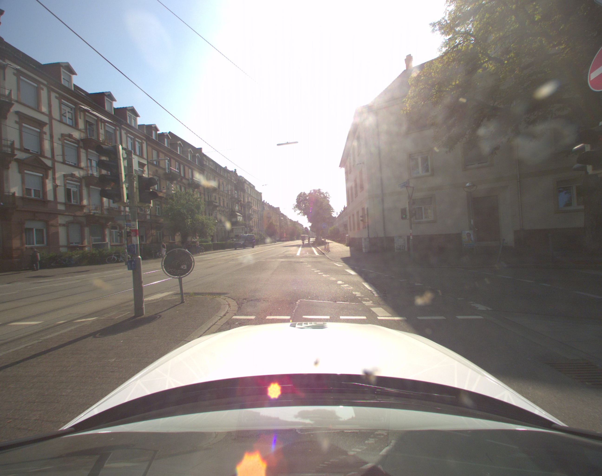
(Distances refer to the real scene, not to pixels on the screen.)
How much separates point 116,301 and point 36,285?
7290mm

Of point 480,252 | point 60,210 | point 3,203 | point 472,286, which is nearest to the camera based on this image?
point 472,286

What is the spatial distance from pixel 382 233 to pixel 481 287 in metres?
10.5

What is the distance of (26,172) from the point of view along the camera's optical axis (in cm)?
1745

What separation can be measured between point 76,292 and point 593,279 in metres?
15.4

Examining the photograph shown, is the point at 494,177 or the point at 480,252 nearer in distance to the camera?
the point at 480,252

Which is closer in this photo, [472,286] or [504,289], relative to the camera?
[504,289]

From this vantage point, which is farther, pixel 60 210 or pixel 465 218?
pixel 60 210

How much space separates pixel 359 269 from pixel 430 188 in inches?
338

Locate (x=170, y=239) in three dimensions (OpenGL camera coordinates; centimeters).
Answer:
(-2055, -46, -3441)

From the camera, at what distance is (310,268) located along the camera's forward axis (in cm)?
1053

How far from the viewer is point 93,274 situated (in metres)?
13.7

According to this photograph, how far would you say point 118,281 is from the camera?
982 cm

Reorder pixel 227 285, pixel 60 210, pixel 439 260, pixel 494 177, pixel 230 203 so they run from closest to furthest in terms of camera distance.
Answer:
pixel 227 285, pixel 439 260, pixel 494 177, pixel 60 210, pixel 230 203

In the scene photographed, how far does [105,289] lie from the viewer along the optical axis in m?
7.73

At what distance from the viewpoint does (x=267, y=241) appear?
71.2 meters

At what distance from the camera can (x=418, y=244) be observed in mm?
15037

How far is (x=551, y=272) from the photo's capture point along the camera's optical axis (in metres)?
6.96

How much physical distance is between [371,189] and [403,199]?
2.29 m

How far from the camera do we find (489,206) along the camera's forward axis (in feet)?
45.2

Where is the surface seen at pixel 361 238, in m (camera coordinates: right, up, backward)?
(4.93, -0.19, -19.72)

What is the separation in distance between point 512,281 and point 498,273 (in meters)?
1.28

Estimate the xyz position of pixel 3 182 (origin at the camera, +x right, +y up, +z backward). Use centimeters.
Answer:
(-2167, 383, -1618)
